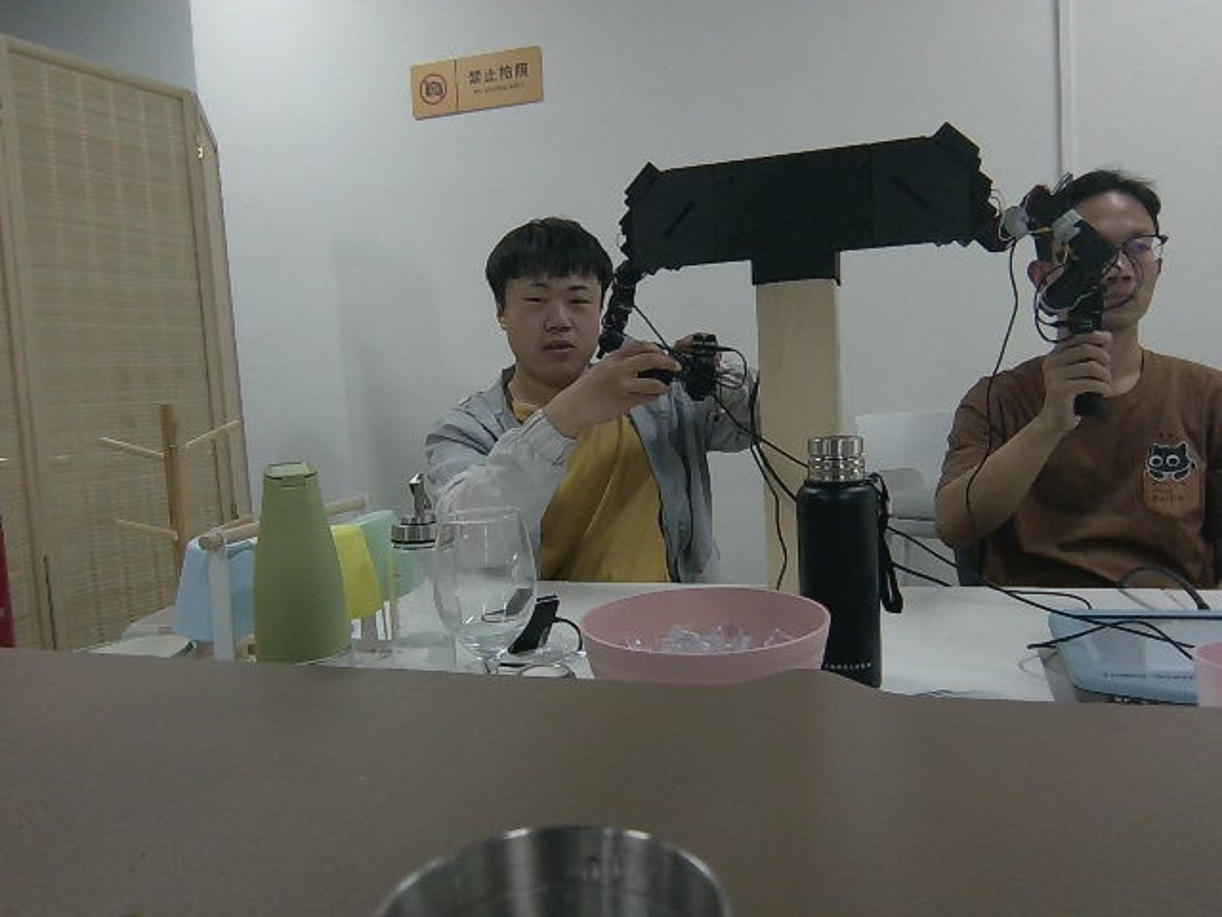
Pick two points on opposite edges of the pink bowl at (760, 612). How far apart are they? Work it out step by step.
Real size ≈ 19.0 cm
Edges: (585, 635), (825, 635)
Apparent size = 825 - 585 = 240 px
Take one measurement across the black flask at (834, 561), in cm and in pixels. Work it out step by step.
Real size ≈ 6.7 cm
Edges: (799, 562), (877, 561)
Apparent size = √((877 - 799)² + (562 - 561)²) = 78 px
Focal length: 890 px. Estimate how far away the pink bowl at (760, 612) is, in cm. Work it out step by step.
Distance from the camera = focal length × real size / apparent size = 890 × 19.0 / 240 = 70.5 cm
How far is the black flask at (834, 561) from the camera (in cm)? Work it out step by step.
Distance from the camera = focal length × real size / apparent size = 890 × 6.7 / 78 = 76.4 cm
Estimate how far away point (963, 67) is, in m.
2.201
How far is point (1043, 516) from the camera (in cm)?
139.8
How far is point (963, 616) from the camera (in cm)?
100.8
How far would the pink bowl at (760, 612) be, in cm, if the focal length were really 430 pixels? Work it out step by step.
Distance from the camera = focal length × real size / apparent size = 430 × 19.0 / 240 = 34.0 cm
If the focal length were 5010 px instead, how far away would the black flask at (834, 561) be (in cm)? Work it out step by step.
Distance from the camera = focal length × real size / apparent size = 5010 × 6.7 / 78 = 430.3 cm
